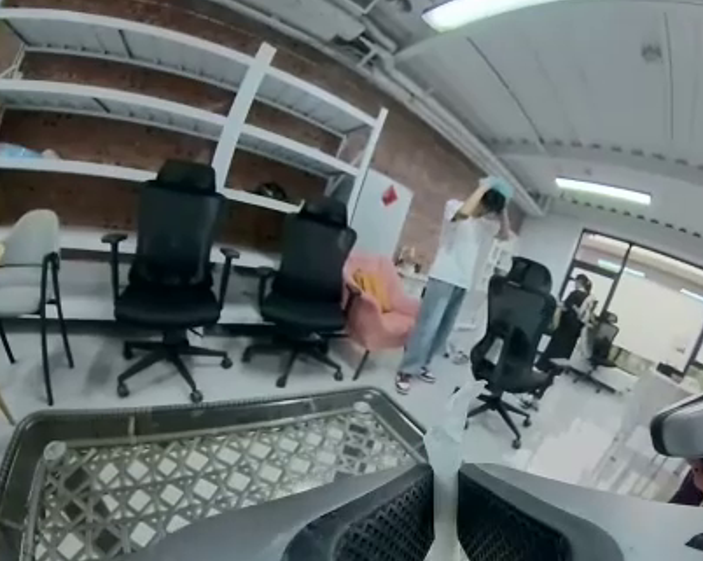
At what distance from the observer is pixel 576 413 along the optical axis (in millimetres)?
1667

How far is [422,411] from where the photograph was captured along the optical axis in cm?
143.0

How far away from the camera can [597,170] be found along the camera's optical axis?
7.259ft

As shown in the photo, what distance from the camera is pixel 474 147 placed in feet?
8.96

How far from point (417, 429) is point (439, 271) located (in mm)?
1444

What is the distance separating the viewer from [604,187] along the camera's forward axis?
196.0 centimetres

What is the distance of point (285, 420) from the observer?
1.227 ft

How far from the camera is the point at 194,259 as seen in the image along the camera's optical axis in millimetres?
1468

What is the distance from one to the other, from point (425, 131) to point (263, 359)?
107.22 inches

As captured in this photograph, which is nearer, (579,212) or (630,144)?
(630,144)

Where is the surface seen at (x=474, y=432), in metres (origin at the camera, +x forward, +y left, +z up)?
(1.286, -0.707, -0.916)

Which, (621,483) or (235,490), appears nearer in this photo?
(235,490)

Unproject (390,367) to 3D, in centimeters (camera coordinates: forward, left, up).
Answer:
(193.7, -28.1, -66.6)

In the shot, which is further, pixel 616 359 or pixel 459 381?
pixel 616 359

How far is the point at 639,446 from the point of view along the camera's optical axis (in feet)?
3.45

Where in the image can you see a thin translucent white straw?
(443,526)

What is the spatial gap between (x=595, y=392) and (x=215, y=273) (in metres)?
4.53

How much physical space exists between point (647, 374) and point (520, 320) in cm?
127.6
